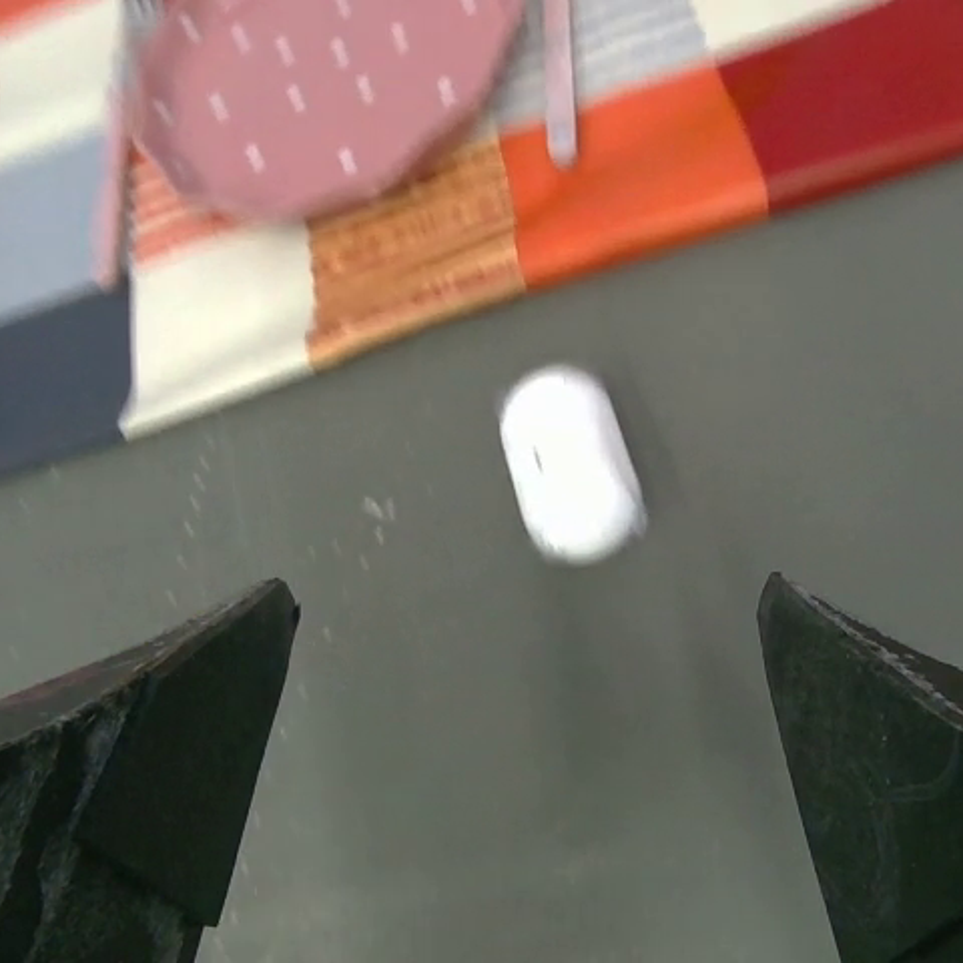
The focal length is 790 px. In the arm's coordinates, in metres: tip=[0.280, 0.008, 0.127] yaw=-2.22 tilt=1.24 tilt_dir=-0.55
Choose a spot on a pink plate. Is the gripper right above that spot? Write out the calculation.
Pink plate: pixel (275, 109)
Where the gripper would land: (630, 672)
Gap right in the picture: about -0.151 m
Gap up in the picture: about 0.256 m
Picture right, in the arm's axes = (cos(yaw), sin(yaw)) = (cos(-2.22), sin(-2.22)) = (-0.605, -0.797)
Picture up, in the arm's axes = (-sin(yaw), cos(yaw)) = (0.797, -0.605)
Move = gap right * picture right + gap up * picture up = -0.151 * (-0.605, -0.797) + 0.256 * (0.797, -0.605) = (0.295, -0.035) m
Goal = tip + move = (0.280, 0.008) + (0.295, -0.035) = (0.575, -0.027) m
Distance to move = sqrt(0.295^2 + (-0.035)^2) = 0.297 m
Lined up (within 0.02 m)? 0.297 >= 0.02, so no
